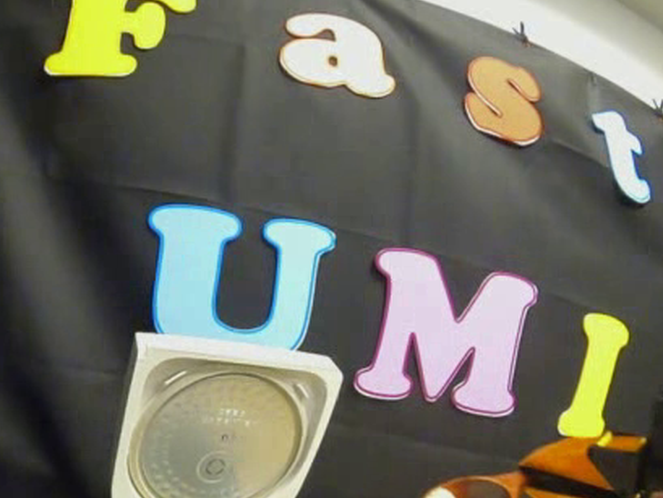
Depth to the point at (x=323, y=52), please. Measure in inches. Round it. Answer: 41
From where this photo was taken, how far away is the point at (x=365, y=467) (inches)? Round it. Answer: 36
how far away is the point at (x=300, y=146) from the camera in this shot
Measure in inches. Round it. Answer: 39
